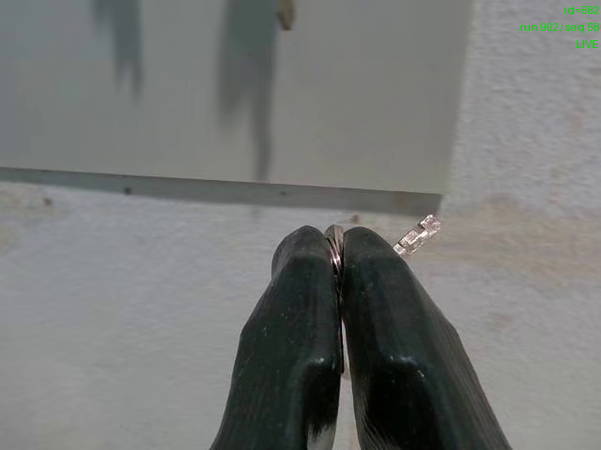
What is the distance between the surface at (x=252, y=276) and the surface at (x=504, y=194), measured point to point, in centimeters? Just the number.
12.3
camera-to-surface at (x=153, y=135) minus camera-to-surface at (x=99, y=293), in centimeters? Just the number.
-4.7
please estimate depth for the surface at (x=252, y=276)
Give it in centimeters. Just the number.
19.5
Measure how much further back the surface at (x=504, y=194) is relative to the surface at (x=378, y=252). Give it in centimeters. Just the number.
7.6
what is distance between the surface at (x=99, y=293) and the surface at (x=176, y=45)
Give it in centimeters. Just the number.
15.1
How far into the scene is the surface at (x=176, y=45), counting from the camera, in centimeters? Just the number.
16.1
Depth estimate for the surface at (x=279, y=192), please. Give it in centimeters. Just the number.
17.5
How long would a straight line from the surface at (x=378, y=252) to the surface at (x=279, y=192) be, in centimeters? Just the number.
10.1
